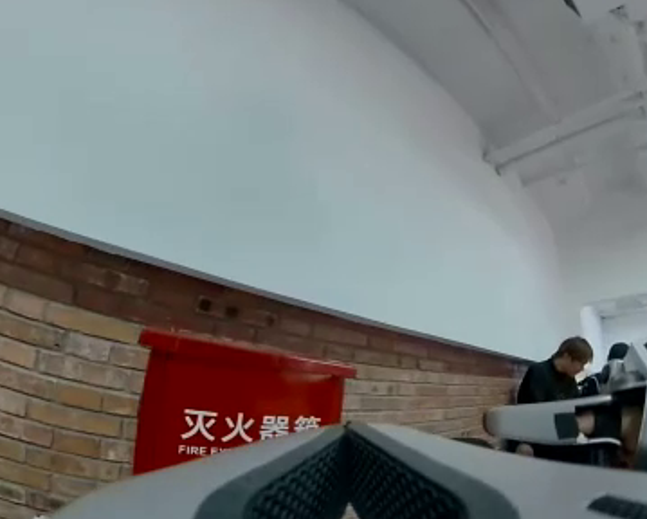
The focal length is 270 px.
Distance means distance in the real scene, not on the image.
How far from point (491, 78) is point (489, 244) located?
1223mm

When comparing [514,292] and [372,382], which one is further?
[514,292]

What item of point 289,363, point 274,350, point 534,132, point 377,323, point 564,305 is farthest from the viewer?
point 564,305

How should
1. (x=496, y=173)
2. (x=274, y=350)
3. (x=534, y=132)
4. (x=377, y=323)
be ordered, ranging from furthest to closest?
(x=496, y=173), (x=534, y=132), (x=377, y=323), (x=274, y=350)

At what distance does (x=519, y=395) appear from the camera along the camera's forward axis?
1.529 metres

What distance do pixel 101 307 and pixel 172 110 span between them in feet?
1.731

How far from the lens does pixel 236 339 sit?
73.1 cm

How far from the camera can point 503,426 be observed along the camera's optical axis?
0.505 feet

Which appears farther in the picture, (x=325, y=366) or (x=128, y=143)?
(x=128, y=143)

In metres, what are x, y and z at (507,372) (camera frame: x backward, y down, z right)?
(-1.585, 0.789, 1.311)

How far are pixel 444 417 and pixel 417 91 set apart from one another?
5.895 ft

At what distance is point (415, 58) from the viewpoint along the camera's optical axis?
1552mm

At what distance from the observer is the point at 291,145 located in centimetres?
82.2

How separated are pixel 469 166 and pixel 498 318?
964mm

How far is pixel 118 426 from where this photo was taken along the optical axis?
507mm

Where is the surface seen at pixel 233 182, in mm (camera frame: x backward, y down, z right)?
(-692, -201, -234)

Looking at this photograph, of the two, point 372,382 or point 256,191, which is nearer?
point 256,191

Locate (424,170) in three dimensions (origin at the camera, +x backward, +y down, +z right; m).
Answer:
(-1.223, -0.433, 0.473)

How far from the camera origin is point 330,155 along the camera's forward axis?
905mm

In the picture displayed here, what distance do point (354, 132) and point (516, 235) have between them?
164.7 centimetres

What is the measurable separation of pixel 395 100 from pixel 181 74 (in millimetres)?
991

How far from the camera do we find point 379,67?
1252 millimetres

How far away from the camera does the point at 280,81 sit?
0.860 meters
